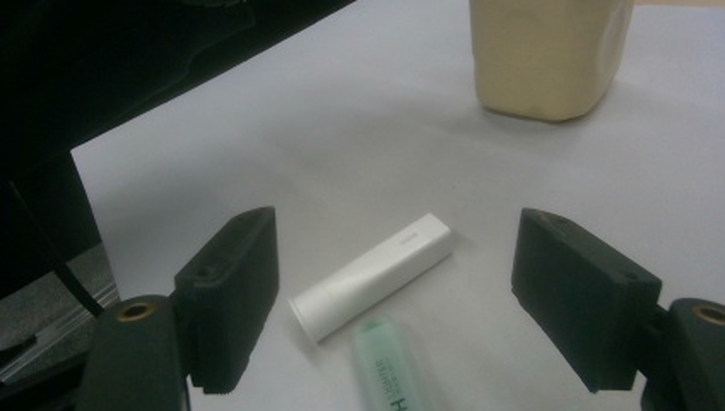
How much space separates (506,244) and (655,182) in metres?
0.091

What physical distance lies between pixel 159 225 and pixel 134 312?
258 millimetres

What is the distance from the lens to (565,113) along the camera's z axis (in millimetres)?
248

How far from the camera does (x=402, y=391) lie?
0.477 feet

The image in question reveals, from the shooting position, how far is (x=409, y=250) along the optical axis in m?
0.188

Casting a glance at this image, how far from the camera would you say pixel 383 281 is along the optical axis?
185 millimetres

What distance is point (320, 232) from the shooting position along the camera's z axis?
0.799ft

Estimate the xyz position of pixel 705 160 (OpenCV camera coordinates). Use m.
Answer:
(0.193, -0.025, 0.208)

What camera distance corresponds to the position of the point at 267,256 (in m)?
0.090

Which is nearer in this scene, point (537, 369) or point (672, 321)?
point (672, 321)

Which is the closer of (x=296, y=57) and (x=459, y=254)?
(x=459, y=254)

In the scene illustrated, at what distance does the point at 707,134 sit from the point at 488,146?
0.124 meters

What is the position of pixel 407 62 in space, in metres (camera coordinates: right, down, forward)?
(0.048, -0.150, 0.391)

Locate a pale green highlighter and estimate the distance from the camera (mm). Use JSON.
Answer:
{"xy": [395, 374], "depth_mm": 151}

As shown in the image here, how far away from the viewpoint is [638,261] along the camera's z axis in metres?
0.175

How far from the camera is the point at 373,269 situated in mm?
184

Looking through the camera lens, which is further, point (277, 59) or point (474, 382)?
point (277, 59)

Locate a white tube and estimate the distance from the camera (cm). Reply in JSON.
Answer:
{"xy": [373, 274], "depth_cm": 18.3}

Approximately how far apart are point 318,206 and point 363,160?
0.177ft
